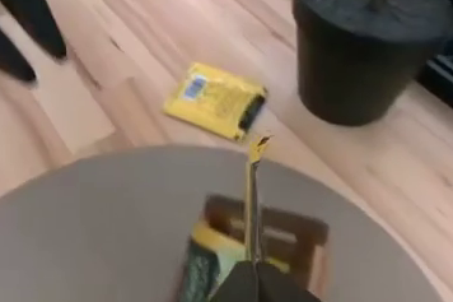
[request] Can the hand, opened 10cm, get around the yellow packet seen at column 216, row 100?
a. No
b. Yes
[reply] b. Yes
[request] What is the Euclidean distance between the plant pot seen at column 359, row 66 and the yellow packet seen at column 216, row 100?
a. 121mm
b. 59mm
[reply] a. 121mm
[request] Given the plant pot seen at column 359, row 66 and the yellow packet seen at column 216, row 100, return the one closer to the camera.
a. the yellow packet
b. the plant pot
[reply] b. the plant pot
